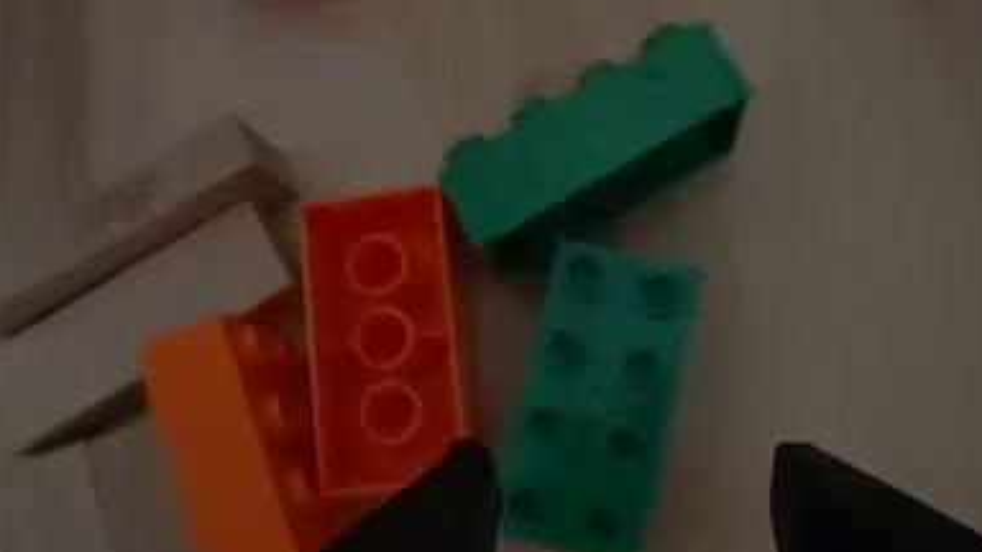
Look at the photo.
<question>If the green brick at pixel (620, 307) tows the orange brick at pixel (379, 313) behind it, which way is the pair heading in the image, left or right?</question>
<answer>right</answer>
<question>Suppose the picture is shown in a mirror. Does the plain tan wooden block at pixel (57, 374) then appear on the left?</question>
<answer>no</answer>
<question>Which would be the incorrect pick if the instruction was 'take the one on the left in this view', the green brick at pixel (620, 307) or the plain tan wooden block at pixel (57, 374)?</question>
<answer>the green brick</answer>
